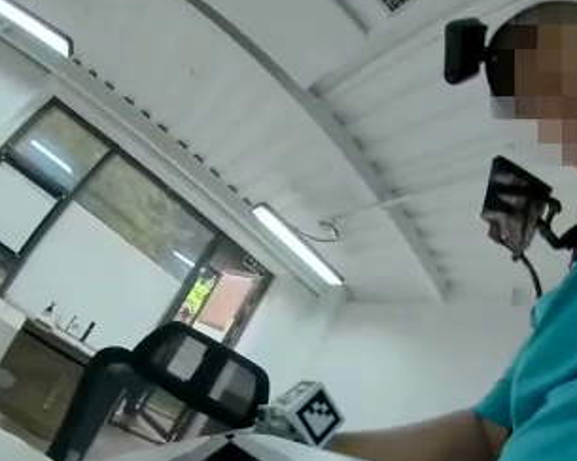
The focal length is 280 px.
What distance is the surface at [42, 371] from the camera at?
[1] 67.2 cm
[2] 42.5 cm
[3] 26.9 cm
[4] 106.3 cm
[4] 106.3 cm
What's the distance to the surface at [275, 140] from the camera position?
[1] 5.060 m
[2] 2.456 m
[2] 2.456 m
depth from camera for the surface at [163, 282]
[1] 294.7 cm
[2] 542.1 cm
[1] 294.7 cm
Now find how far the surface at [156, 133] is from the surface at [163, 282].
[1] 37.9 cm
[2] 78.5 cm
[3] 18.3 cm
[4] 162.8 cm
[4] 162.8 cm
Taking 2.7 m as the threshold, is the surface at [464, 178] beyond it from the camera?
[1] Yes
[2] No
[2] No
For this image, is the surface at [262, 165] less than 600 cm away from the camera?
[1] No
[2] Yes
[2] Yes
